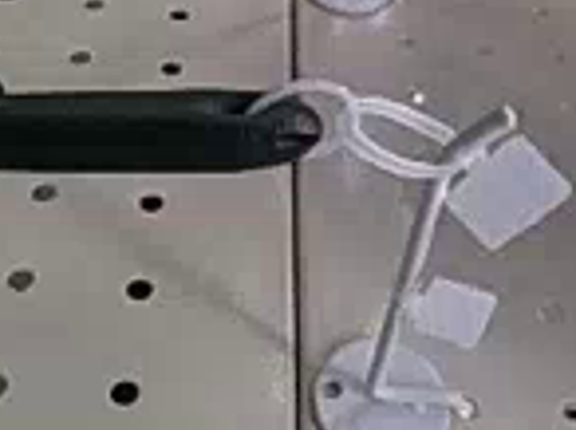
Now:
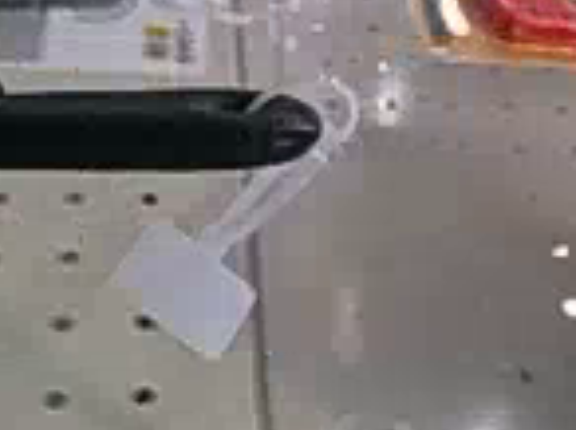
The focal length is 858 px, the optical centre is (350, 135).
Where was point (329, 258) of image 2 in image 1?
[384, 94]
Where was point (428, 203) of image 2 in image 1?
[500, 57]
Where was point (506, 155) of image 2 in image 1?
out of view
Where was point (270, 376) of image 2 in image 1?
[306, 201]
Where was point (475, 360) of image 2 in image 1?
[554, 215]
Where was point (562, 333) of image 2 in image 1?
out of view
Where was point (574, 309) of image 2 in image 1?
out of view
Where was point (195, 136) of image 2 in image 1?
on the gripper
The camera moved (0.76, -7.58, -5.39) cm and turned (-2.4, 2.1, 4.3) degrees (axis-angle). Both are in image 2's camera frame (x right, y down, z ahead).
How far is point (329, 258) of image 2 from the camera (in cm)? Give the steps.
In image 1: (384, 94)
Lens distortion: small
Without the rotation = (384, 94) rotated by (2.4, -2.1, -4.3) degrees = (348, 57)
Shift in y = 57 - 258 = -201 px
Pixels from centre = 57 - 135 = -78 px
Depth = (focal length * move down - pixels from centre * move ahead) / shift = (858 * (-7.58) - (-78) * (-5.39)) / (-201) = (-6503.64 - 420.42) / (-201) = -6924.06 / (-201) = 34.4 cm
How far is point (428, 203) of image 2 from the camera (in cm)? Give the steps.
In image 1: (500, 57)
Lens distortion: small
Without the rotation = (500, 57) rotated by (2.4, -2.1, -4.3) degrees = (461, 11)
Shift in y = 11 - 203 = -192 px
Pixels from centre = 11 - 135 = -124 px
Depth = (focal length * move down - pixels from centre * move ahead) / shift = (858 * (-7.58) - (-124) * (-5.39)) / (-192) = (-6503.64 - 668.36) / (-192) = -7172 / (-192) = 37.4 cm
